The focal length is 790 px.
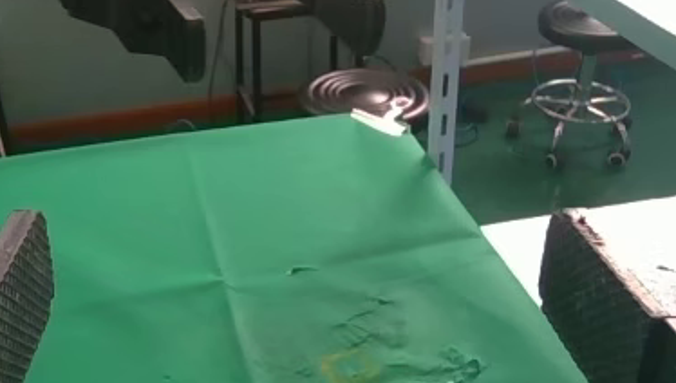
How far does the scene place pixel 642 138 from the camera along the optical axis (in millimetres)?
2516

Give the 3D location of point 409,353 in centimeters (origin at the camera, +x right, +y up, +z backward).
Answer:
(5.4, -12.8, -63.4)

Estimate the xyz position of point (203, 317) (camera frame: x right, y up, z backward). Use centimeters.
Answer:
(-11.5, -10.6, -66.0)

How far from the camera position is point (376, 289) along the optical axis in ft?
2.276

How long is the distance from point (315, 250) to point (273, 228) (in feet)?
0.166

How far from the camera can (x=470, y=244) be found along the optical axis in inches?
29.60

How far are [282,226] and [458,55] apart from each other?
9.73 inches

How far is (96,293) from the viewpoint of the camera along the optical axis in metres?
0.678

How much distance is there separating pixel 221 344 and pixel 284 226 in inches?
6.51

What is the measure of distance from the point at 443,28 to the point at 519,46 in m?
2.075

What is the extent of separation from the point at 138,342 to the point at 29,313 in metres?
0.523

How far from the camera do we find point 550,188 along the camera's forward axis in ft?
7.456

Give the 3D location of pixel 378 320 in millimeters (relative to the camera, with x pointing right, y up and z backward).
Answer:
(31, -107, -662)

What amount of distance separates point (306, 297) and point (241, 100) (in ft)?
5.718

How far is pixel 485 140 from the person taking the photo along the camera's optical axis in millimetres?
2479

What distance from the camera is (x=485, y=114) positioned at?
8.559ft

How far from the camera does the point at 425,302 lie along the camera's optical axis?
0.684 metres

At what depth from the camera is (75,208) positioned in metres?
0.786
